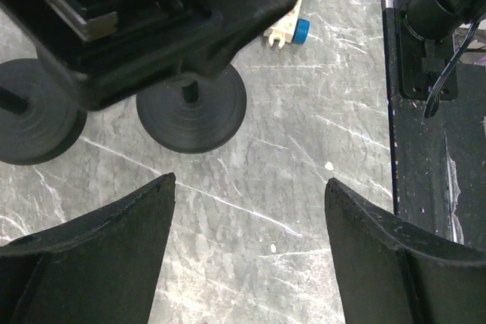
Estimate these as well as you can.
Is the clip stand @ (191, 111) further left than the gripper is? (yes/no) yes
Distance the end effector must still advance to come level with the clip stand @ (191, 111)? Answer in a sentence. Only counting the approach direction, the clip stand @ (191, 111) is forward of the fingertip plane by 15.8 cm.
